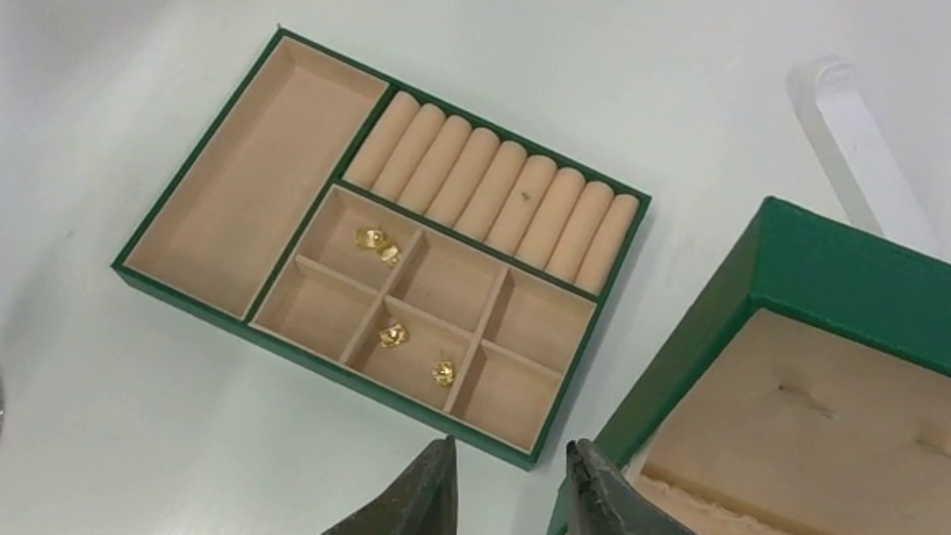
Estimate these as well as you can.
Can you tell how far the box @ x=359, y=215 is from the camera in mm? Format: JSON
=> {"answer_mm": 364}
check: width of the box @ x=359, y=215 < 500 millimeters? Format: JSON
=> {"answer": true}
